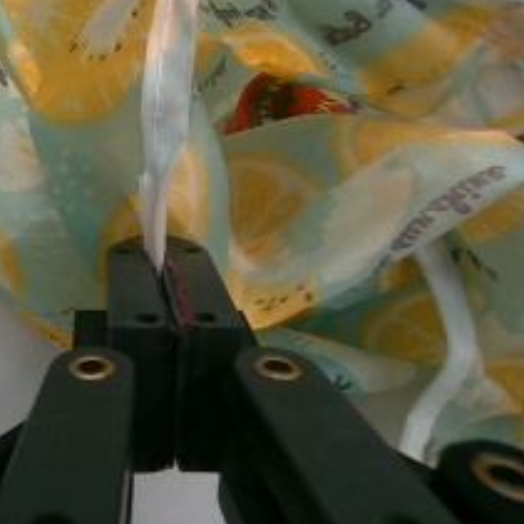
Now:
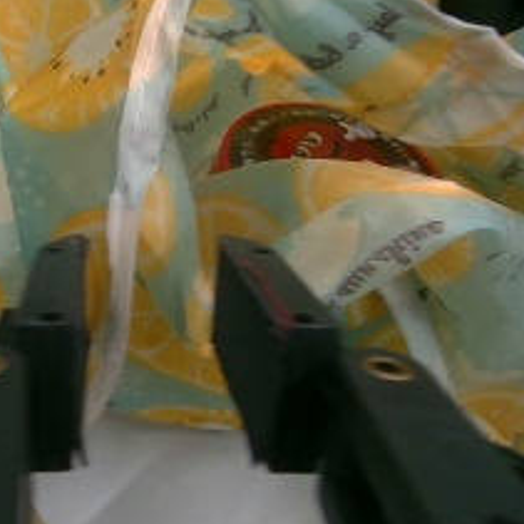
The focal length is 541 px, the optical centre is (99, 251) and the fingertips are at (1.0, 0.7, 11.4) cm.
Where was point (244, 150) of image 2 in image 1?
[263, 108]
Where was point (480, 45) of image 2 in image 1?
[521, 17]
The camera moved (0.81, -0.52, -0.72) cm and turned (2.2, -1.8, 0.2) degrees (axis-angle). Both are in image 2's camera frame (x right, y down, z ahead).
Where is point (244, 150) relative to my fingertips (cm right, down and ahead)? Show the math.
Same point in image 1: (263, 108)
Lens distortion: small
With the camera's turn undone = (263, 108) rotated by (-2.2, 1.8, -0.2) degrees = (280, 128)
Disparity in x = 280 − 244 = 36 px
Pixels from centre = 280 − 99 = 181 px
Depth = (focal length × move right − pixels from centre × move ahead) / disparity = (541 × 0.81 − 181 × (-0.72)) / 36 = (438.21 − (-130.32)) / 36 = 568.53 / 36 = 15.8 cm
Right of the camera = (x − centre x) × depth / focal length = (244 − 99) × 15.8 / 541 = 4.2 cm
Down from the camera = (y − centre y) × depth / focal length = (150 − 251) × 15.8 / 541 = -2.9 cm
Offset = (right, down, depth) − fingertips = (4.2, -2.9, 15.8) − (1.0, 0.7, 11.4) = (3.2, -3.6, 4.4) cm
Between the fingers? no
